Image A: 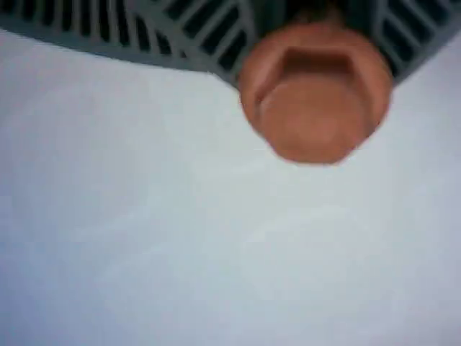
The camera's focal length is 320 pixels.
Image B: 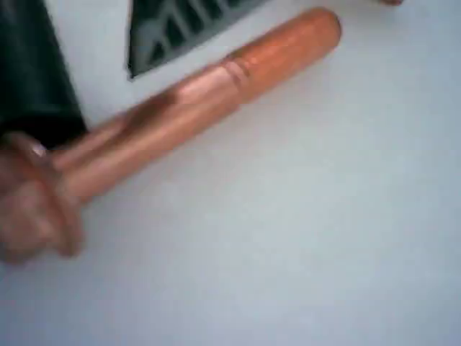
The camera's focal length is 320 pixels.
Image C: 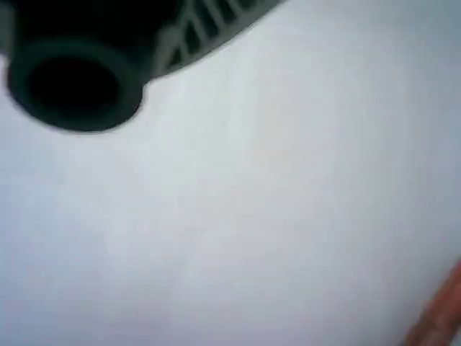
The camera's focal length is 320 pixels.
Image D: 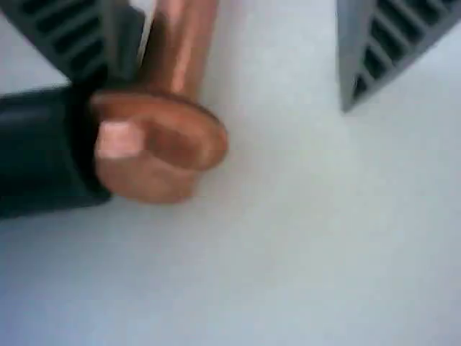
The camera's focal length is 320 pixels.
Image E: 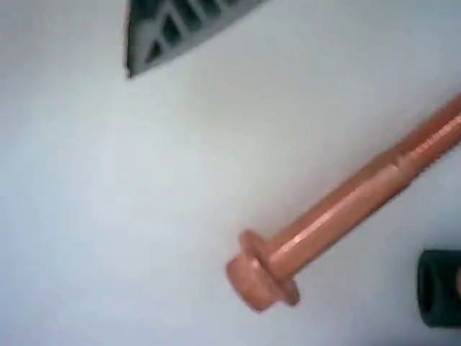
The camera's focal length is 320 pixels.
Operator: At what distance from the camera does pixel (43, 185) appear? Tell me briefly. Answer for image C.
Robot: Pixel (43, 185) lies at roughly 8.4 inches from the camera.
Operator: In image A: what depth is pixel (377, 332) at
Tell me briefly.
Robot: The camera's distance to pixel (377, 332) comes out to 8.0 inches.
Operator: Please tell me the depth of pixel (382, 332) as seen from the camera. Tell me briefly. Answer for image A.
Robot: Pixel (382, 332) has a depth from the camera of 8.0 inches.
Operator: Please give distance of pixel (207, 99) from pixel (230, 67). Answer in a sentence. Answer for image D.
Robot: The vector from pixel (207, 99) to pixel (230, 67) has a length of 0.5 inches.
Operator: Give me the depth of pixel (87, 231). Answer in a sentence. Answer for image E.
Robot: From where the picture was taken, pixel (87, 231) is about 6.5 inches away.
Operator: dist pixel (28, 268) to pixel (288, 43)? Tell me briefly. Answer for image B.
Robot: distance from pixel (28, 268) to pixel (288, 43) is roughly 6.4 inches
